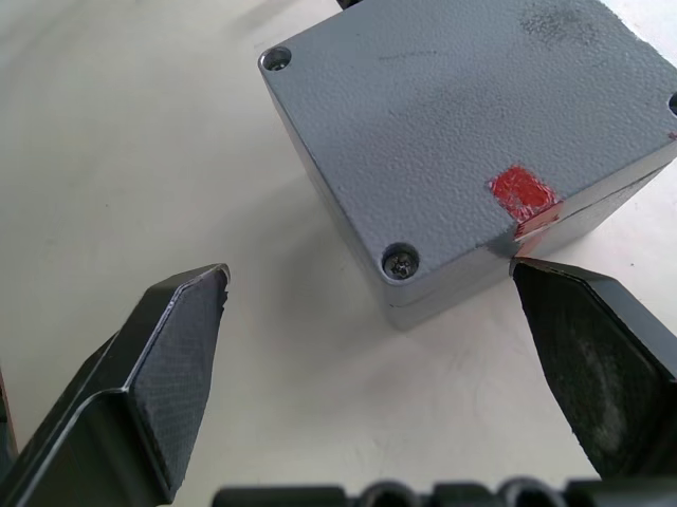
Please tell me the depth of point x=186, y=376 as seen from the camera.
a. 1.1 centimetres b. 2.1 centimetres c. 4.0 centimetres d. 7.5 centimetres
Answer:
d. 7.5 centimetres
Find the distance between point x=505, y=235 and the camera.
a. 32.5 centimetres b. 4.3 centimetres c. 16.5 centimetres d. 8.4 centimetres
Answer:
d. 8.4 centimetres
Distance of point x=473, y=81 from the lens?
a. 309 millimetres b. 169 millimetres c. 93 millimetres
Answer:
c. 93 millimetres
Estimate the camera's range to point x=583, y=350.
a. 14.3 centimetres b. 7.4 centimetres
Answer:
b. 7.4 centimetres
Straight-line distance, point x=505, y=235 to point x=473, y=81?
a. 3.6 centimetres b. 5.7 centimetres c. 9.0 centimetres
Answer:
a. 3.6 centimetres
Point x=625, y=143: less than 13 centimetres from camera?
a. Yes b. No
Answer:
a. Yes
